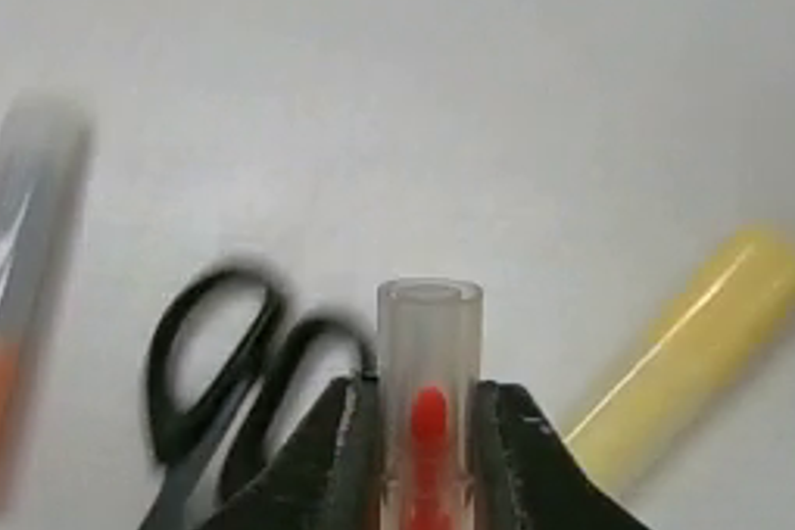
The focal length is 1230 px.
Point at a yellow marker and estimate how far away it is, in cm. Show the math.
Position in the image: (752, 288)
Opposite edges: (653, 324), (722, 388)
Size in the image = √((722 − 653)² + (388 − 324)²) = 94 px
True size ≈ 2.3 cm
Depth = focal length × true size / size in the image = 1230 × 2.3 / 94 = 30.1 cm
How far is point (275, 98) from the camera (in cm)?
35.1
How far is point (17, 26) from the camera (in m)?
0.372
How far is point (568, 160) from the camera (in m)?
0.331
